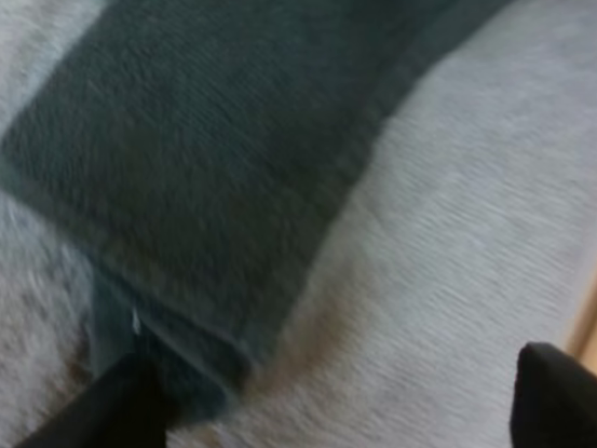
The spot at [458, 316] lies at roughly 21.0 cm from the camera.
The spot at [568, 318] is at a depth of 21.4 cm.
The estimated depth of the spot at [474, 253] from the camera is 21.1 cm.
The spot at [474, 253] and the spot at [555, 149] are 4.4 cm apart.
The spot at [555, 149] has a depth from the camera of 21.6 cm.
